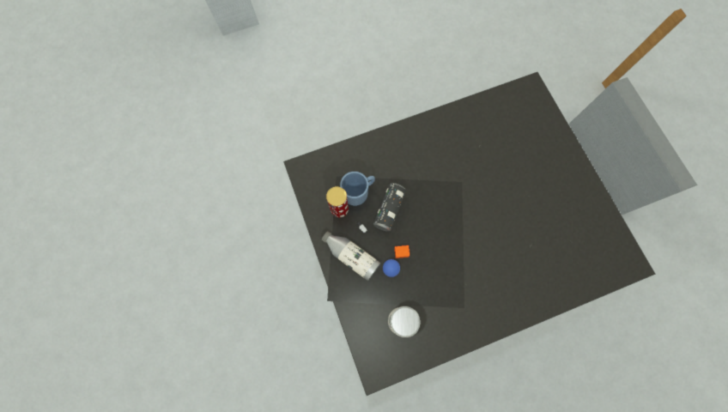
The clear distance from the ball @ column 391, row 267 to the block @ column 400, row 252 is 9 millimeters.
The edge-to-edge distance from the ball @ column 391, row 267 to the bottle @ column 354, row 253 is 9 millimeters.
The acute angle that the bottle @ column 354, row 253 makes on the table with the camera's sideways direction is 36°.
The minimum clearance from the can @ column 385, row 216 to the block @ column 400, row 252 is 48 millimeters.
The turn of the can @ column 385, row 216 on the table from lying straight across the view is 68°.
